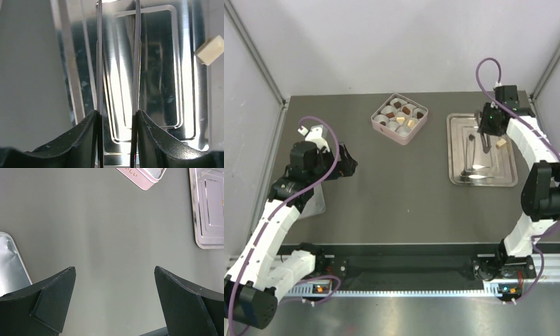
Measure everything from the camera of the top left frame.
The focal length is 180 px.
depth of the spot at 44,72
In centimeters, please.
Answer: 30.1 cm
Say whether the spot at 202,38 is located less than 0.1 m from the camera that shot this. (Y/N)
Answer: N
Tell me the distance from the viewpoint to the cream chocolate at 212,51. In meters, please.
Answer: 0.225 m
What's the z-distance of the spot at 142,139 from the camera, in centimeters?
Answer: 10.6 cm
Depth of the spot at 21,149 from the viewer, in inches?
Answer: 13.3 in
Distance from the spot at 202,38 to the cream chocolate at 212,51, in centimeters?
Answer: 2.6 cm
